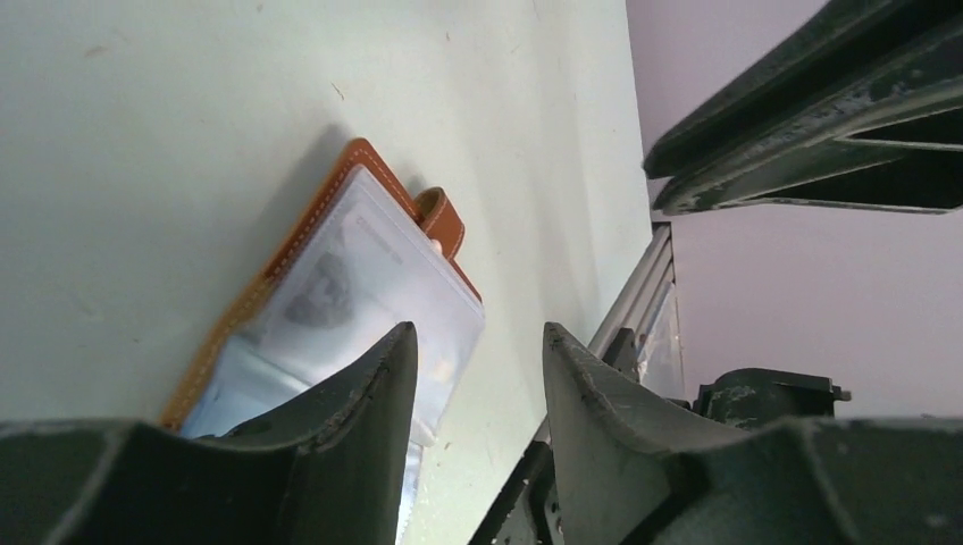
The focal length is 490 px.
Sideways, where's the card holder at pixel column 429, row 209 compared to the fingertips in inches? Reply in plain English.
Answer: It comes to 0.8 inches left.
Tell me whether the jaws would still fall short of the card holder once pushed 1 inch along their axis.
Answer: yes
